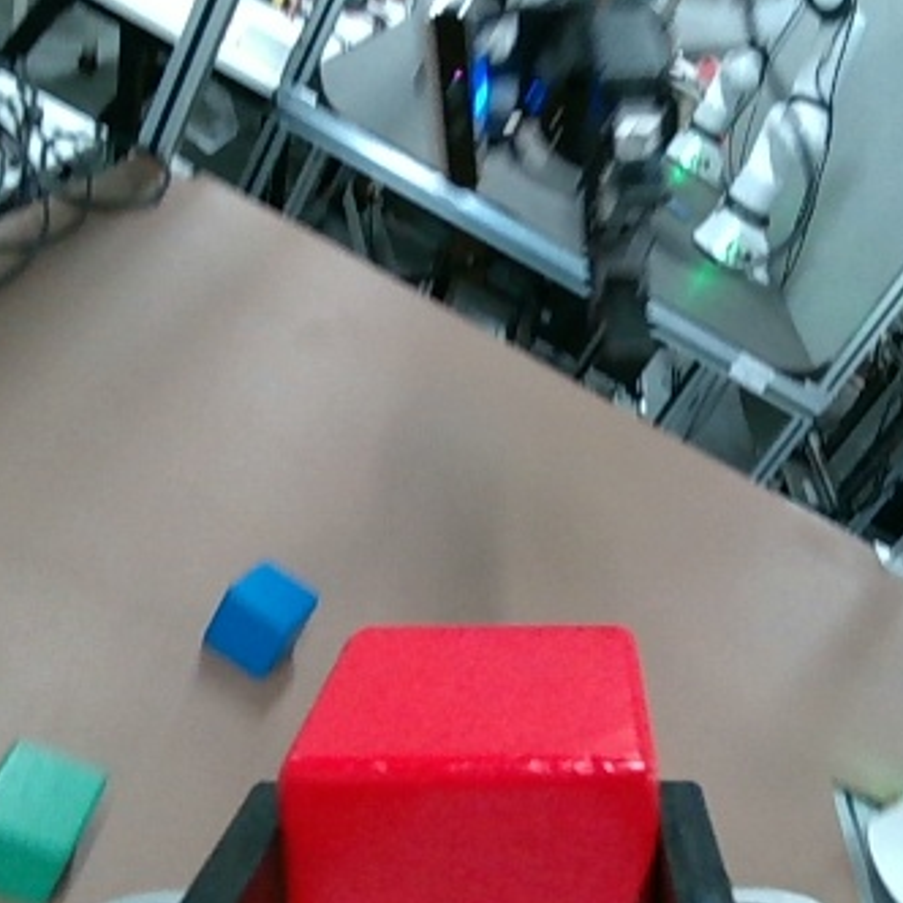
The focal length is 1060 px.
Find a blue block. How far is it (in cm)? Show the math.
Location: (267, 605)
Opposite edges: (232, 662), (287, 575)
Apparent size = √((287 - 232)² + (662 - 575)²) = 103 px
Actual size ≈ 7.0 cm
Distance from the camera = focal length · actual size / apparent size = 1060 · 7.0 / 103 = 72.0 cm
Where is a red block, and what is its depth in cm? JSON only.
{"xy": [471, 768], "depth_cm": 14.4}
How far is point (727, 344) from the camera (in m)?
2.167
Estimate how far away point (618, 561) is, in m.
1.131
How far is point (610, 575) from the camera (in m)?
1.093
